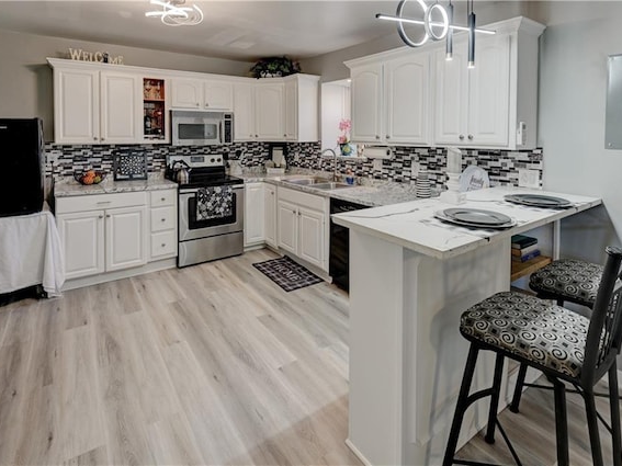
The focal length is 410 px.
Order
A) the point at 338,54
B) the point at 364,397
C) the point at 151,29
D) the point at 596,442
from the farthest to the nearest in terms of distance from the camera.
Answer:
the point at 338,54 → the point at 151,29 → the point at 364,397 → the point at 596,442

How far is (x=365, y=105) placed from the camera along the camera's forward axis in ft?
12.3

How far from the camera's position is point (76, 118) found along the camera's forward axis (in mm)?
3949

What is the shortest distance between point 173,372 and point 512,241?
7.40 ft

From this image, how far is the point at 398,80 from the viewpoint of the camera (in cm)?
339

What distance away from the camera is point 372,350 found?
1.71 m

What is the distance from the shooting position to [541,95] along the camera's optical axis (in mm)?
2714

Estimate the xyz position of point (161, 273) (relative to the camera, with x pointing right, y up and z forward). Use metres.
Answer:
(-1.59, -0.43, 4.32)

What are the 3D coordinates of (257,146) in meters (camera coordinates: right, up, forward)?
(-0.74, 1.19, 5.62)

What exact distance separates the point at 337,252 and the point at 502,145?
170 cm

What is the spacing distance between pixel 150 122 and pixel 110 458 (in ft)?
11.8

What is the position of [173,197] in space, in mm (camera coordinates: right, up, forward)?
(-1466, 376, 4334)

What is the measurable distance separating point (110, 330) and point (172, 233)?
155 cm

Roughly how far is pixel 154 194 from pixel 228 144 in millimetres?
1286

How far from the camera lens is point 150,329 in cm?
304

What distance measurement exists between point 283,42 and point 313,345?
3.14 m

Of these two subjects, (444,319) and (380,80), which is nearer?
(444,319)

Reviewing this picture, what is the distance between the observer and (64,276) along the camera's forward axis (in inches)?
143

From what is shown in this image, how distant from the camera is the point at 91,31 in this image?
3.82m

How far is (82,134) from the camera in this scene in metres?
4.00

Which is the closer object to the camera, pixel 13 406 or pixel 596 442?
pixel 596 442

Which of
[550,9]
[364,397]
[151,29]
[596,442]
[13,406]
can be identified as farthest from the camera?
[151,29]

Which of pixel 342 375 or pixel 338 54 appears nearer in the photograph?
pixel 342 375
